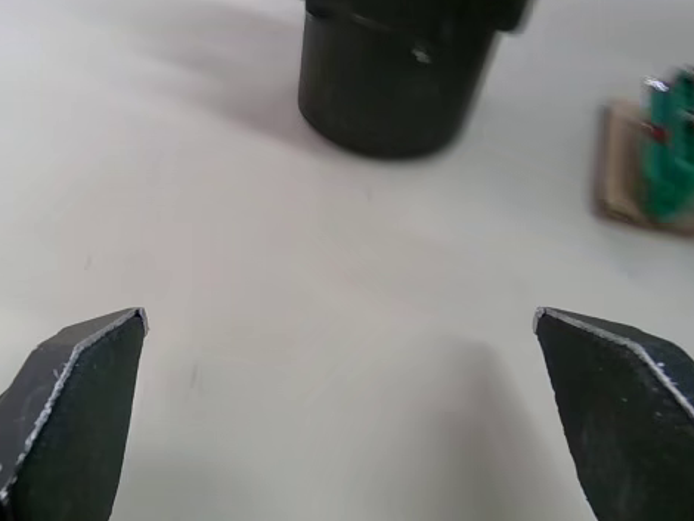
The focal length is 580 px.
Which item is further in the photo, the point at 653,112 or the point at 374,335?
the point at 653,112

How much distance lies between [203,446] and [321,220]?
0.191 ft

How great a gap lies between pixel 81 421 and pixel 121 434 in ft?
0.049

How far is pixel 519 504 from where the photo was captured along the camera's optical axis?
0.307 feet

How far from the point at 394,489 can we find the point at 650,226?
0.093m

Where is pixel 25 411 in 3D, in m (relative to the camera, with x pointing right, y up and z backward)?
(-0.036, -0.017, -0.061)

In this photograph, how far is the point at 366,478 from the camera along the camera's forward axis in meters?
0.096

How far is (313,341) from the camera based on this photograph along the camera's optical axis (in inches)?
4.41

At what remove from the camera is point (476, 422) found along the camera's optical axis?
10.4 cm

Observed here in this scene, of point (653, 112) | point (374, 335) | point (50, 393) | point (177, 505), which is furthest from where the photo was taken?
point (653, 112)

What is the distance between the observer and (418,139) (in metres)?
0.148

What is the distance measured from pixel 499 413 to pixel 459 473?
0.014 m

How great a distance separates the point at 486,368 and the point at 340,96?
0.236ft

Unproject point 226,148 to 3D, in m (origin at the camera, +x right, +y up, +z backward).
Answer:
(-0.030, 0.028, -0.144)

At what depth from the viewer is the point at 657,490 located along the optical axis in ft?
0.230

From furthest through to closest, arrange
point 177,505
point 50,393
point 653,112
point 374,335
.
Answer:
point 653,112 > point 374,335 > point 177,505 > point 50,393

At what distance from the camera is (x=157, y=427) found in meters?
0.094

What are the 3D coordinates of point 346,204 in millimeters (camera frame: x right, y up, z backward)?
(-1, 13, -137)

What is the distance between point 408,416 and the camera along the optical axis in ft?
0.342

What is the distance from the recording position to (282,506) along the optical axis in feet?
0.296

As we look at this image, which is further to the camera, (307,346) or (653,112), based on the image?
(653,112)
